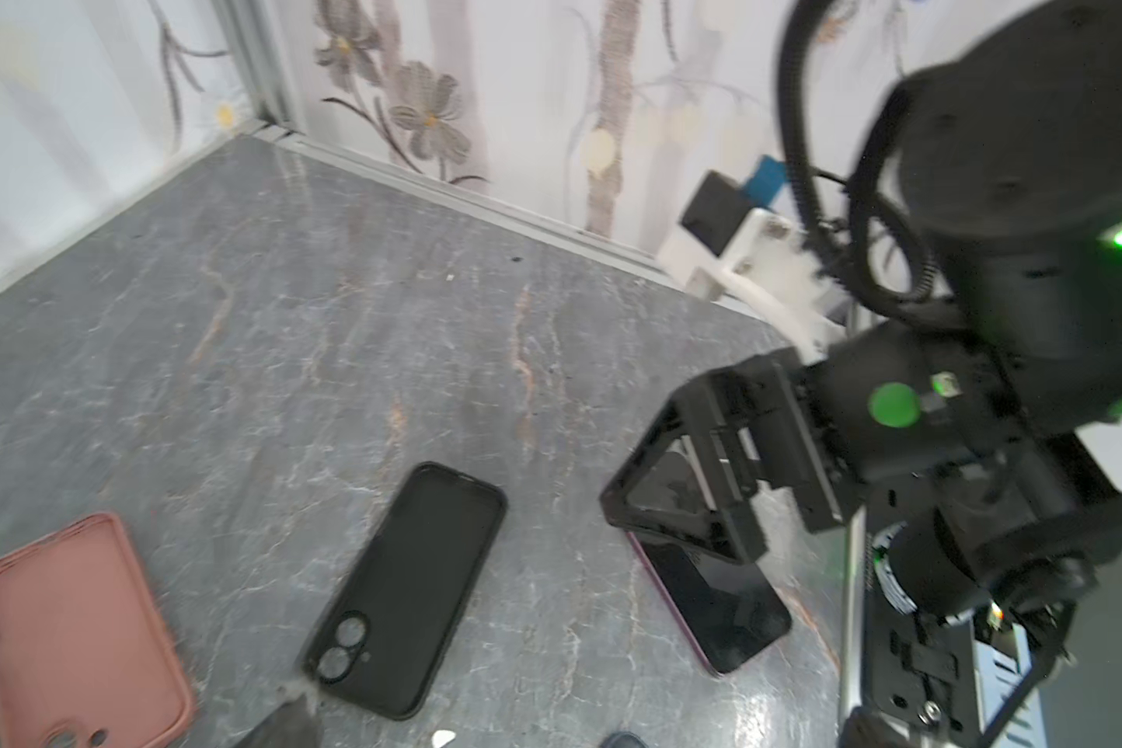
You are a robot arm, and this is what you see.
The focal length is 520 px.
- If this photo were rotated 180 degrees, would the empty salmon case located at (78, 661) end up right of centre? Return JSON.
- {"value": "yes"}
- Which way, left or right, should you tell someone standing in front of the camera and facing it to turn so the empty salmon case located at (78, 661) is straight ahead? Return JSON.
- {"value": "right"}
